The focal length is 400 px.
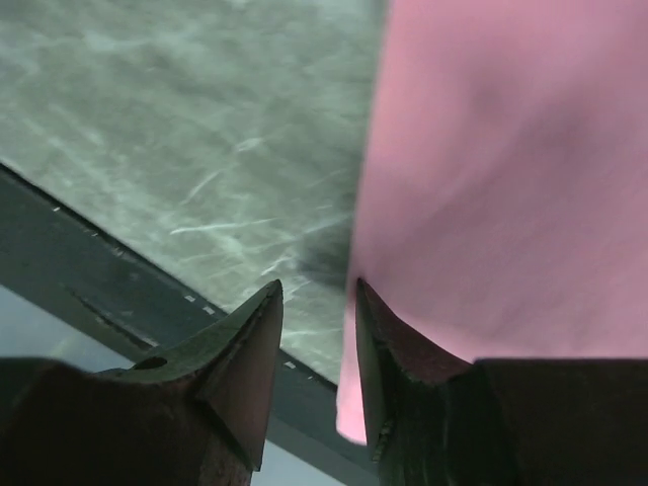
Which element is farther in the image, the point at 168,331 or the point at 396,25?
the point at 168,331

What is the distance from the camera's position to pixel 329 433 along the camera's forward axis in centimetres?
25.8

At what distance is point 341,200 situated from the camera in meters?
0.128

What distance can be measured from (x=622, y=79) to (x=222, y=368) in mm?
100

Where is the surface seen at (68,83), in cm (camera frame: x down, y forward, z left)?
(-5.3, 13.2, 8.8)

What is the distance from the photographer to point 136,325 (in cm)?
23.8

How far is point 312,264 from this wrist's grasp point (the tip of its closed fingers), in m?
0.011

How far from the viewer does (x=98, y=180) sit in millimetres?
162

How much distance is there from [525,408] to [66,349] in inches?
14.94

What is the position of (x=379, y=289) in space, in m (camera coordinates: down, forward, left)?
(0.018, 0.151, -0.018)

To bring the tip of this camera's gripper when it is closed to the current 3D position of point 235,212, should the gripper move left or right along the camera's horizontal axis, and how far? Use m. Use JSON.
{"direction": "left", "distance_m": 0.031}

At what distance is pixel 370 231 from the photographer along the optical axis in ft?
0.436

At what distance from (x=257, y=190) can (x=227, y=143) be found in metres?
0.019

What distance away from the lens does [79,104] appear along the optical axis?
0.137 metres

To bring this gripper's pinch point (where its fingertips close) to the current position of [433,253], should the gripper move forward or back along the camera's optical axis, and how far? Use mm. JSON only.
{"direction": "back", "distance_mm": 18}

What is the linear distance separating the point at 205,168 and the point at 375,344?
0.087 m

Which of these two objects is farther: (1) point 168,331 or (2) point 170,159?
(1) point 168,331

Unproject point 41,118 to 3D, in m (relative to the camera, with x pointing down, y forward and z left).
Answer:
(-0.046, 0.147, 0.109)

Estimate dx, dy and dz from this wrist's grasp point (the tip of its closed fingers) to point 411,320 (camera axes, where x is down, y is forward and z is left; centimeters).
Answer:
(1.3, 0.8, -3.7)

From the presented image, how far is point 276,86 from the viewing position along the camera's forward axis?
0.356 feet

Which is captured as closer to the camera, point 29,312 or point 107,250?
point 107,250

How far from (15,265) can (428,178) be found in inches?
10.08

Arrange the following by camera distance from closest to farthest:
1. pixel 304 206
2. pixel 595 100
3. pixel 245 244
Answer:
pixel 595 100 < pixel 304 206 < pixel 245 244

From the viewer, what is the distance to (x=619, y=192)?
0.321ft

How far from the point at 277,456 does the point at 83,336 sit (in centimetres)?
18.0

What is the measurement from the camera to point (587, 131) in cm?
9.1

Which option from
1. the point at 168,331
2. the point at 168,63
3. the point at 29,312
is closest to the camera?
the point at 168,63
